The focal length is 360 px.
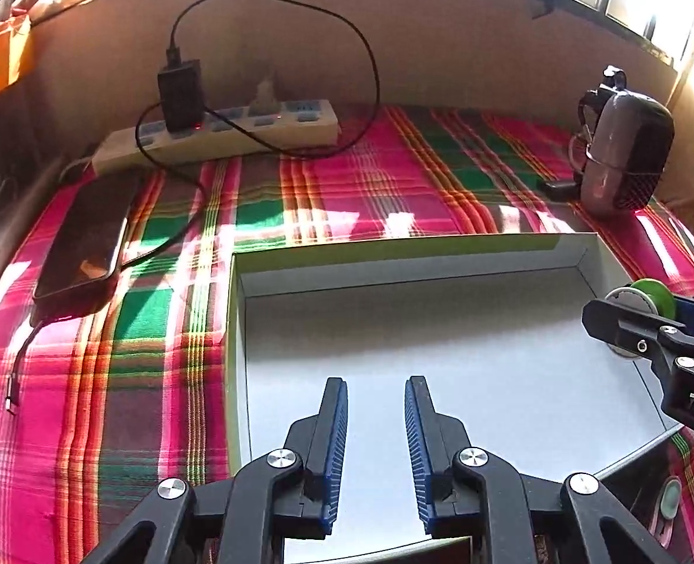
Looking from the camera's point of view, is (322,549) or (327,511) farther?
(322,549)

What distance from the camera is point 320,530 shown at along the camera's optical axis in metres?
0.06

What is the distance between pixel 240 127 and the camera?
0.32 metres

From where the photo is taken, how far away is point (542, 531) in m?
0.06

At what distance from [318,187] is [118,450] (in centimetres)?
23.5

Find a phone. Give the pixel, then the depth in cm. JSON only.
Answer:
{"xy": [86, 243], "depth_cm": 21.9}

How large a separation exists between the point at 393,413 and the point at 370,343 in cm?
4.0

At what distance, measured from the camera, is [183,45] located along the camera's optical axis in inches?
12.97

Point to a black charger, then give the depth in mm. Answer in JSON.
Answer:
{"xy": [181, 96], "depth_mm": 291}

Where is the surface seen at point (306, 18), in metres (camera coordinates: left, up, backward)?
(0.053, 0.307, -0.340)

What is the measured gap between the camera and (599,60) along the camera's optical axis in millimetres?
390

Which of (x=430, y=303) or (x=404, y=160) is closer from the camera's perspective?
(x=430, y=303)

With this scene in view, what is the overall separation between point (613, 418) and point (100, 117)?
1.943ft

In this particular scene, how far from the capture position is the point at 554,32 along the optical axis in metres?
0.36

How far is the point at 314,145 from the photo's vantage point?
33.3 centimetres

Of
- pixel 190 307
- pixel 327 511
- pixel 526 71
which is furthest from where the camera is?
pixel 526 71

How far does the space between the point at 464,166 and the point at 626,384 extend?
251 mm

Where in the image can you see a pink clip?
(666, 507)

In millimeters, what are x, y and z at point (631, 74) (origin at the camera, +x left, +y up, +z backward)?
(-484, 372, -406)

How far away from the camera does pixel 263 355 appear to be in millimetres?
179
